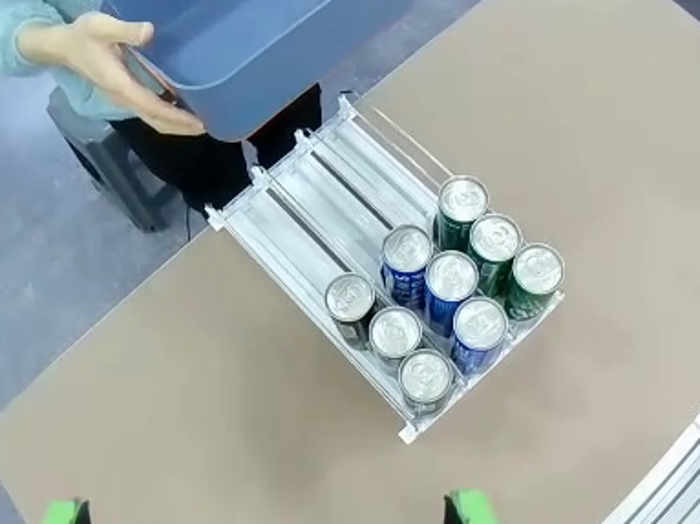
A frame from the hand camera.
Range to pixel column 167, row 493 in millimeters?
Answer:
721
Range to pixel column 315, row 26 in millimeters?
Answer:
549
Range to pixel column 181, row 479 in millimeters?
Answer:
725
